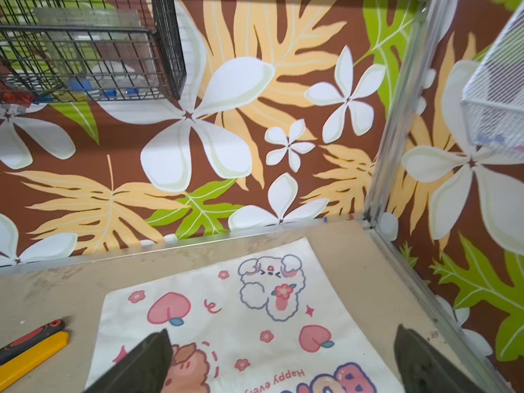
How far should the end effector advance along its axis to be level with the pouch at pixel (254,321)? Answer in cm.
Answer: The pouch at pixel (254,321) lies ahead of the gripper tips, along the gripper axis, by 17.9cm.
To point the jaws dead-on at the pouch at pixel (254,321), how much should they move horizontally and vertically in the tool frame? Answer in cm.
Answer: In the gripper frame, pointing the fingers straight at the pouch at pixel (254,321) calls for a shift of 4.0cm left and 20.1cm down.
